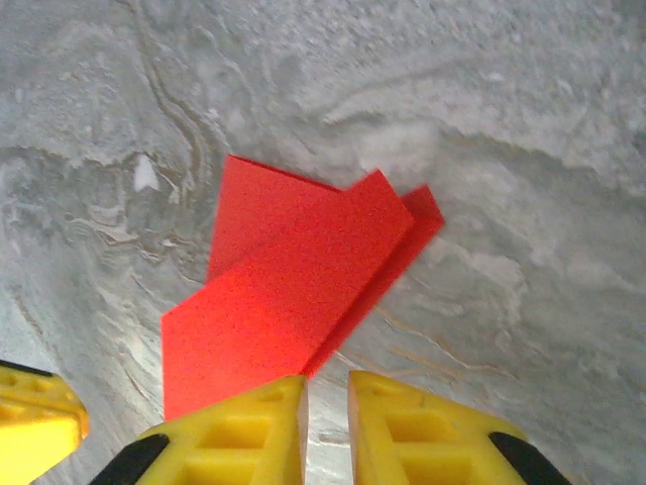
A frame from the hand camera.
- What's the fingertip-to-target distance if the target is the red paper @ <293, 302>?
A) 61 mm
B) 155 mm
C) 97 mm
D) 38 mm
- D) 38 mm
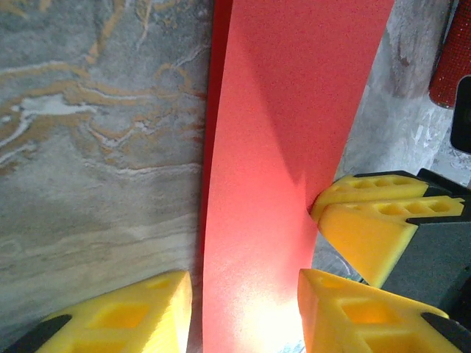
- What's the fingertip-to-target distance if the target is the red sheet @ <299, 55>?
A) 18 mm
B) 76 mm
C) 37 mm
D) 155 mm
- B) 76 mm
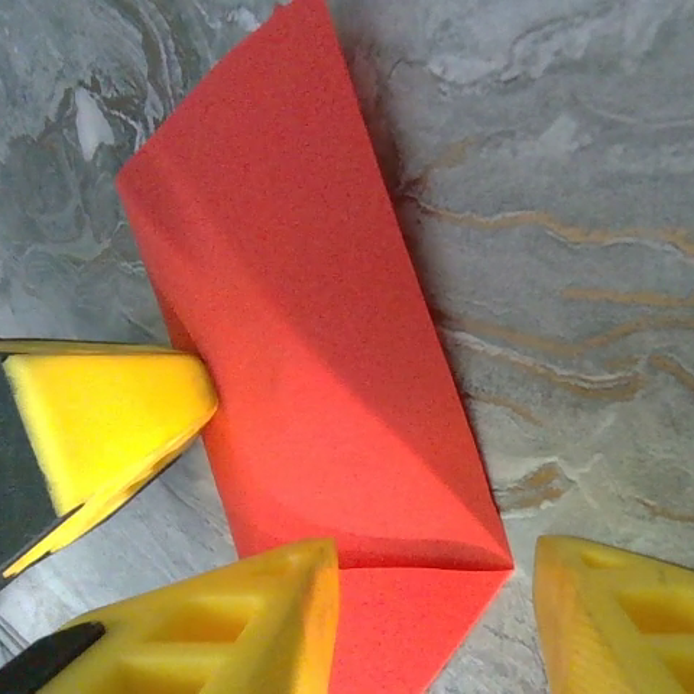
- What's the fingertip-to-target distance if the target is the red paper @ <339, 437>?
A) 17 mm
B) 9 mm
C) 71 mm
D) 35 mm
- D) 35 mm
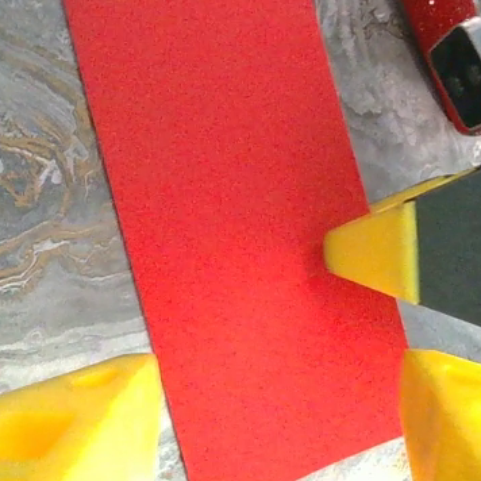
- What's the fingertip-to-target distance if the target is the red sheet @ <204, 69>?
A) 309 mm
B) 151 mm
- B) 151 mm
